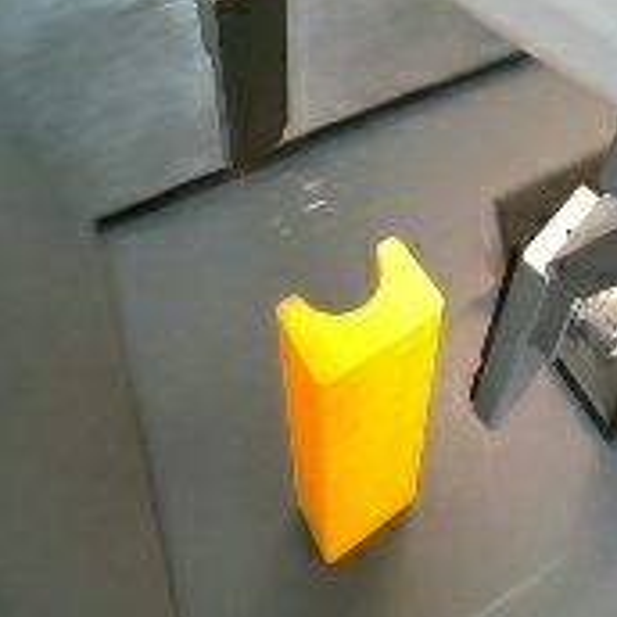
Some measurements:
How far is pixel x=486, y=615 from me, looking through this camera?
Answer:
roughly 226 mm
Estimate the distance from the camera to pixel x=550, y=102.
Answer:
roughly 407 mm
Find the distance between pixel x=156, y=417 and the camera.
Answer:
roughly 285 mm
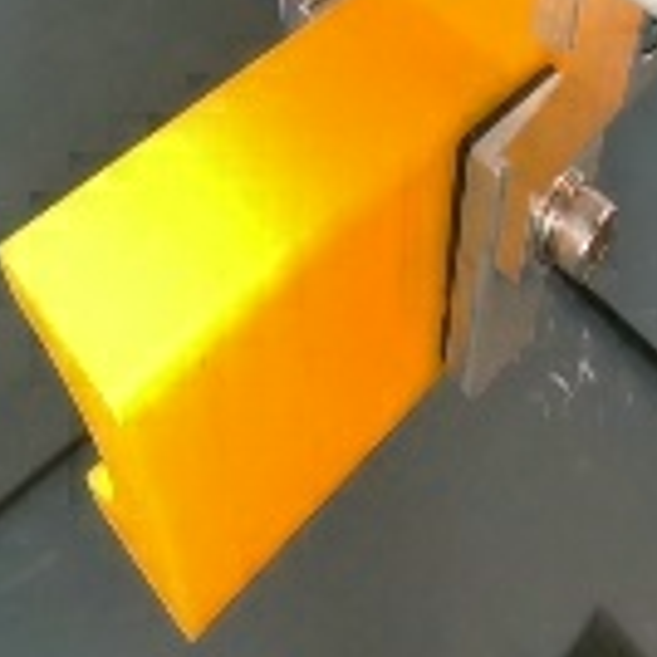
How far is pixel x=561, y=144 from me, looking through this camera?
Answer:
roughly 125 mm
Estimate the distance from the camera to pixel x=551, y=541.
Answer:
roughly 343 mm
Find the distance between pixel x=561, y=85 and the camera.
Answer:
roughly 123 mm
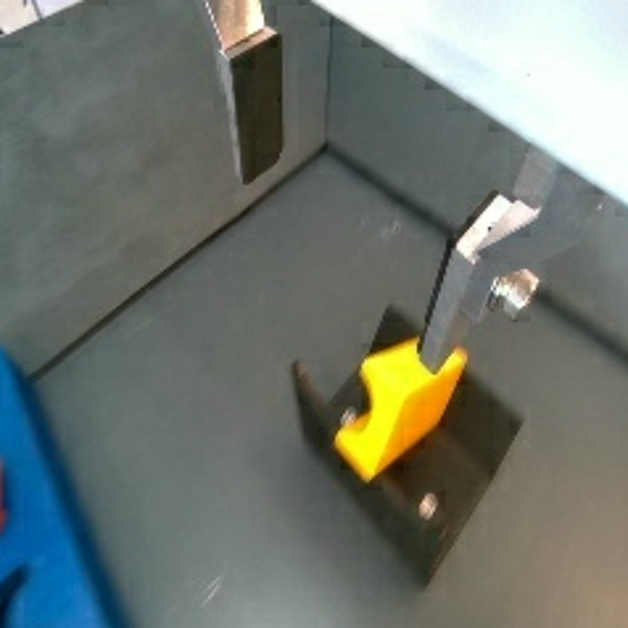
How far is pixel x=228, y=125 from me, looking through this camera?
Answer:
roughly 474 mm
Estimate the distance from the camera to pixel x=106, y=104.
Answer:
roughly 408 mm
Find the distance between pixel x=241, y=410 and the camera.
Answer:
roughly 348 mm
